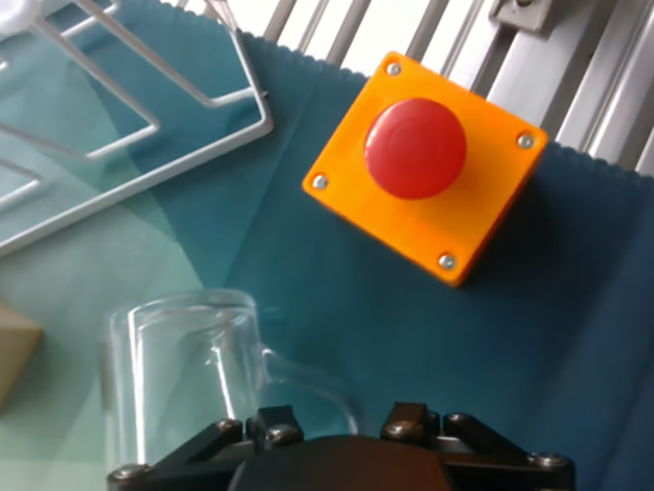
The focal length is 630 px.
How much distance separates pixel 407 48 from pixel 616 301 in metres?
0.166

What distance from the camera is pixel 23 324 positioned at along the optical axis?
350mm

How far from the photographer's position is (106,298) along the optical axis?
0.354 meters

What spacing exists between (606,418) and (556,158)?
0.124 meters

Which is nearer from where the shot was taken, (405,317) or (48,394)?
(405,317)

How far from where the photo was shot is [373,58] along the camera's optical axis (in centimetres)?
33.9

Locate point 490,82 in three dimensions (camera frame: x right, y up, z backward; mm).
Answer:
(84, 84, -323)

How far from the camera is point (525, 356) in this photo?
29.9 centimetres

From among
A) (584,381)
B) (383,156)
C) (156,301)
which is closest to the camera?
(383,156)

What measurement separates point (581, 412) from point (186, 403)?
195mm

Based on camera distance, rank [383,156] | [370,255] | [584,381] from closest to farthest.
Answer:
1. [383,156]
2. [584,381]
3. [370,255]

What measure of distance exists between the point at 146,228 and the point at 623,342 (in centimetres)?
25.0

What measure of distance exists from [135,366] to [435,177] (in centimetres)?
19.9

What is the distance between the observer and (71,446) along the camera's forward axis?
34.7 cm

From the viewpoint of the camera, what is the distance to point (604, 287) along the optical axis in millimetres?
295

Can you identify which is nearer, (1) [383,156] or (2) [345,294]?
(1) [383,156]

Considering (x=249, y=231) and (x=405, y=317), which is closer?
(x=405, y=317)

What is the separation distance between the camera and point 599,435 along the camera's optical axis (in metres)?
0.287

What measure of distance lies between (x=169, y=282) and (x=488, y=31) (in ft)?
0.704

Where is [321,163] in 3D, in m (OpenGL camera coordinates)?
(-0.002, 0.035, -0.271)

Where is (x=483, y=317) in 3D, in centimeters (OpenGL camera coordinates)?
(7.6, -3.5, -30.6)

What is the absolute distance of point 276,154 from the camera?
1.125 feet

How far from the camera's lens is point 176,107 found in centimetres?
35.9
